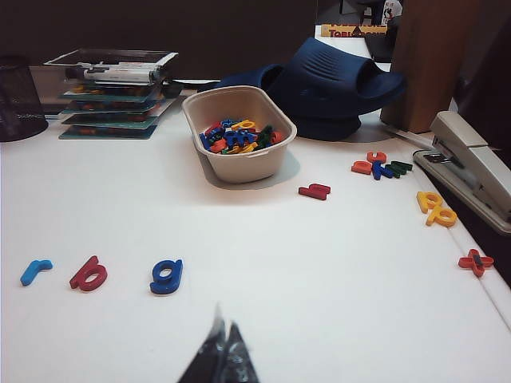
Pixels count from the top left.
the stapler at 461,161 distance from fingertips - 37.1 centimetres
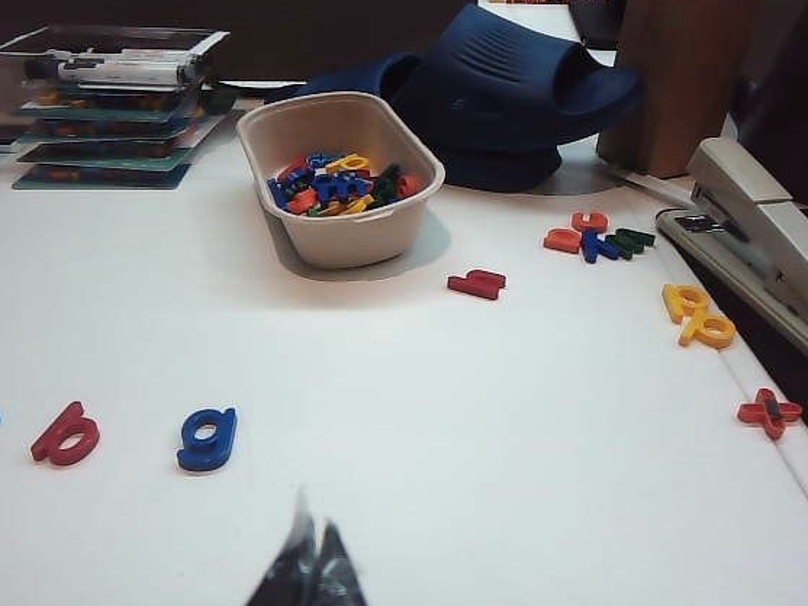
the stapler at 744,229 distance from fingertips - 37.2 centimetres
